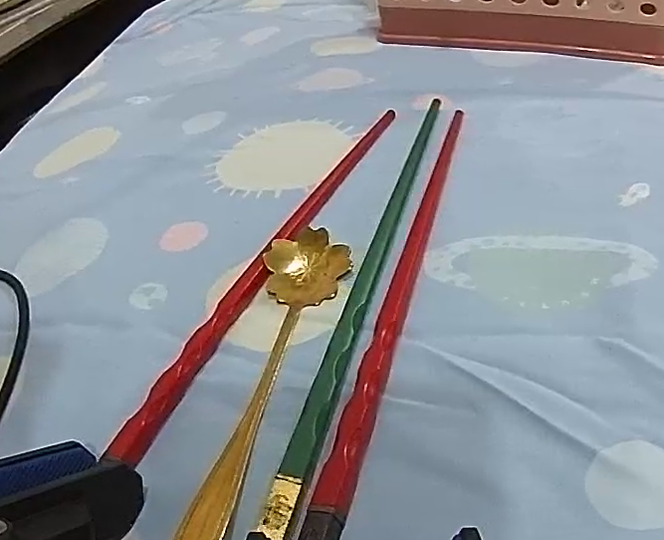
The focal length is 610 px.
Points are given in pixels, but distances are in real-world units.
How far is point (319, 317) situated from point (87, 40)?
23.75 inches

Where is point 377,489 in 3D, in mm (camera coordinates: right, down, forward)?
(10, 50, 134)

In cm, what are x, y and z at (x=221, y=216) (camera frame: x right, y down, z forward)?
(-4.3, -2.2, 23.9)

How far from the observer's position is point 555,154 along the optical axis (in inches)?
9.34

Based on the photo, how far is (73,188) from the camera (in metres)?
0.29

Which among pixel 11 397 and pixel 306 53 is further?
pixel 306 53

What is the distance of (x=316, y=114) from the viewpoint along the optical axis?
29.8 centimetres

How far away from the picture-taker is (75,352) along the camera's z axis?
7.53 inches

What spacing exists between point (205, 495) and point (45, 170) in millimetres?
251

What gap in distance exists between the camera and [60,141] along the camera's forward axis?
0.35 metres

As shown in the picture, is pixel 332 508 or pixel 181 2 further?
pixel 181 2

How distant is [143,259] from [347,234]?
7.7cm

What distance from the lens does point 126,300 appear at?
0.681ft

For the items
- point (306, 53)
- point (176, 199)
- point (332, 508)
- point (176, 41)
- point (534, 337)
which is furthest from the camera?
point (176, 41)

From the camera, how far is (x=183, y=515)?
0.450ft

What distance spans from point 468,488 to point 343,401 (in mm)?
41

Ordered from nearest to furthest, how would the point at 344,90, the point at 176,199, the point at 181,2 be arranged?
the point at 176,199
the point at 344,90
the point at 181,2

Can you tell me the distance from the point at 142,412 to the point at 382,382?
0.218 feet

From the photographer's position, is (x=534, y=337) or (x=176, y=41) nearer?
(x=534, y=337)

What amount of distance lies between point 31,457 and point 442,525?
0.328ft

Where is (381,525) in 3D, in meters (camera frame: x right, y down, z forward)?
(0.011, 0.055, 0.126)

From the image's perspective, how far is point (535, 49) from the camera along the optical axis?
1.097ft

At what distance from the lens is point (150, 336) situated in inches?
7.49
